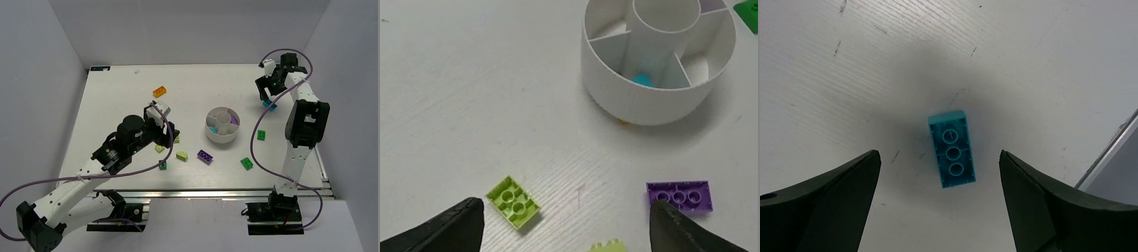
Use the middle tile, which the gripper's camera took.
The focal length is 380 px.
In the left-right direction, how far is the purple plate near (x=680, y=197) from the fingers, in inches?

Something like 4.2 inches right.

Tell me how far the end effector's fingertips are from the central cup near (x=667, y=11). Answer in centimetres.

I estimate 29.6 centimetres.

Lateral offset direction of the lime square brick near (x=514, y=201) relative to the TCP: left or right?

It's left for the lime square brick near (x=514, y=201).

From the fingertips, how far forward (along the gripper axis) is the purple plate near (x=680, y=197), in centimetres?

The purple plate near (x=680, y=197) is 13.3 centimetres ahead.

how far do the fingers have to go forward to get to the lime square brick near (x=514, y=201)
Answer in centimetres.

It's 12.2 centimetres.

